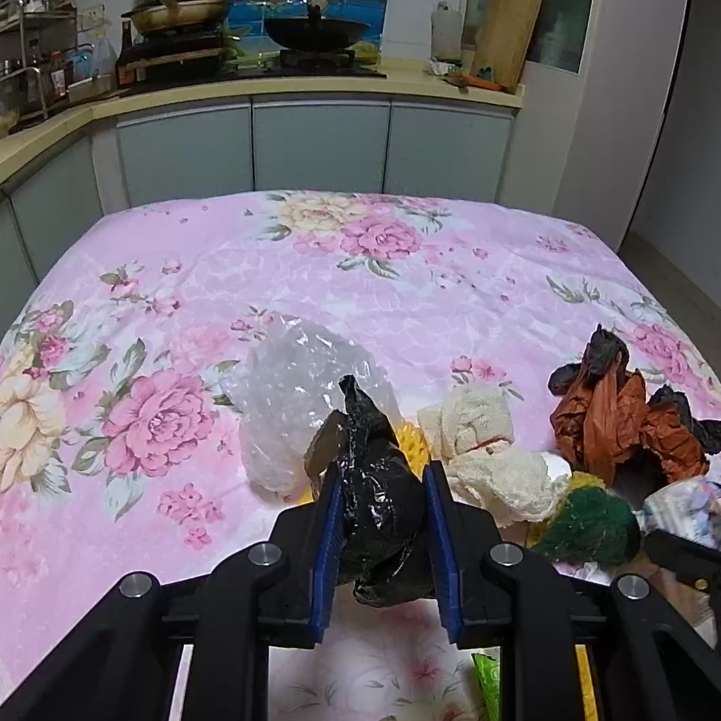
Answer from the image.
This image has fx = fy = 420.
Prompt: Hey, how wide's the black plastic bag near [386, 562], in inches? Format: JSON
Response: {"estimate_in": 0.8}

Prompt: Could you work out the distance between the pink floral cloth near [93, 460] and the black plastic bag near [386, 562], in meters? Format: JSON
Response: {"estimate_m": 0.198}

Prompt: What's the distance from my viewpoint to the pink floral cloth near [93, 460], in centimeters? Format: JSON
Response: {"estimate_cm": 20.6}

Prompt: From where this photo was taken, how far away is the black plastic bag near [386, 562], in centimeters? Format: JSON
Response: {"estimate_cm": 10.7}

